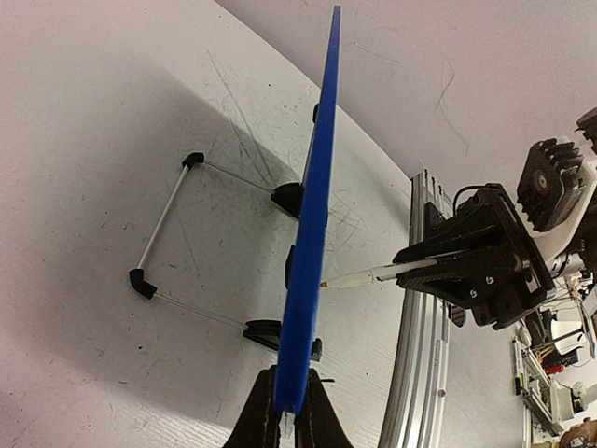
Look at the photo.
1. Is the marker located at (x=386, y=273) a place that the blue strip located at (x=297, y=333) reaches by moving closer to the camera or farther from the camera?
farther
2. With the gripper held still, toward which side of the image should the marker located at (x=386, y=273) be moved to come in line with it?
left
